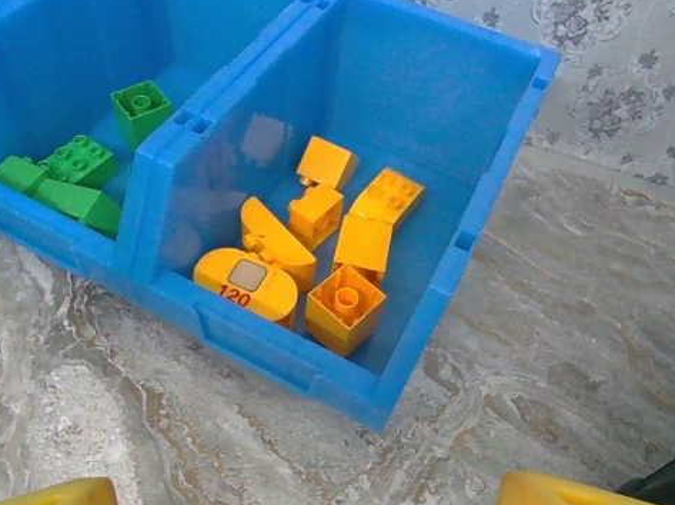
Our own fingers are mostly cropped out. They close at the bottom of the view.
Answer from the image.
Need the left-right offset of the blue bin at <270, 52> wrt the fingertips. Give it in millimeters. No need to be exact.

Left 19 mm

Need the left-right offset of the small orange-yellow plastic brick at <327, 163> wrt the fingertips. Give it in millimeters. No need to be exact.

Right 17 mm

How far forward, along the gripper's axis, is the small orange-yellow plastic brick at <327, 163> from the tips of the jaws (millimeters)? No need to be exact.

Around 324 mm

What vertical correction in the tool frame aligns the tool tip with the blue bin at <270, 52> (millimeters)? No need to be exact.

Up 61 mm

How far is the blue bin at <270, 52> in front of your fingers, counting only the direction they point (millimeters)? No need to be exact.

Around 275 mm

